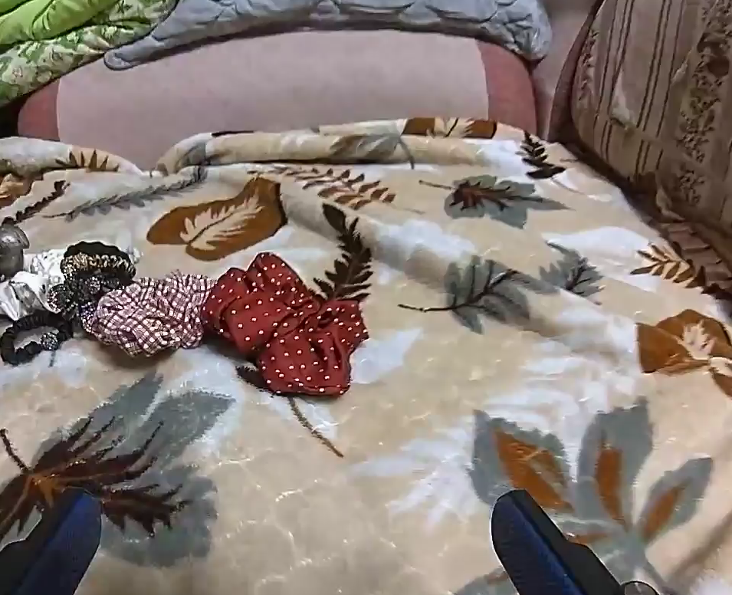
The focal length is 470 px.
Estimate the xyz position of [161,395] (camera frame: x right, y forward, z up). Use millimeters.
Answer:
(-110, 234, -52)

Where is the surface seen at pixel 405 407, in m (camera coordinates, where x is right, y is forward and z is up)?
(0.022, 0.248, -0.059)

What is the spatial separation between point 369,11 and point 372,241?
430 mm

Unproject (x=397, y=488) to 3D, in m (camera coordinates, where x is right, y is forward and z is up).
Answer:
(0.016, 0.204, -0.087)

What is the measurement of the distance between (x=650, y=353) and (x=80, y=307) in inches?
14.94

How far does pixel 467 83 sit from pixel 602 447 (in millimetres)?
572

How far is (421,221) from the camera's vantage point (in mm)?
413

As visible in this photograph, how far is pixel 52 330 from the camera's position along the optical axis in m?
0.288

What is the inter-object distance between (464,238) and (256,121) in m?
0.360

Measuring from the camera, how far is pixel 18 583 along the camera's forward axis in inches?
2.13

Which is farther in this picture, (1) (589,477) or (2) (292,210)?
(2) (292,210)

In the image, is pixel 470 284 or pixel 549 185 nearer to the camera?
pixel 470 284

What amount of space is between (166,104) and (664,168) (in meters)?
0.648

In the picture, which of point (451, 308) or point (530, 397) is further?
point (451, 308)

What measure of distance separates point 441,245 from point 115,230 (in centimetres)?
30.6

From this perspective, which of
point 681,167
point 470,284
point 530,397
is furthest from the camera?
point 681,167

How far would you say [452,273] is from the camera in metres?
0.331

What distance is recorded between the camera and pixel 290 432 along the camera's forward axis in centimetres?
22.9

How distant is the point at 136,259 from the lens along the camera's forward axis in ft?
1.201

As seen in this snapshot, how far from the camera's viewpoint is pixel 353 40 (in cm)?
60.8

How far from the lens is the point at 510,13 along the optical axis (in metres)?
0.614

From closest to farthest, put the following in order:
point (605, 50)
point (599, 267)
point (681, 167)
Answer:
point (599, 267) < point (681, 167) < point (605, 50)

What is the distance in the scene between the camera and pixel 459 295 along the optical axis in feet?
1.082
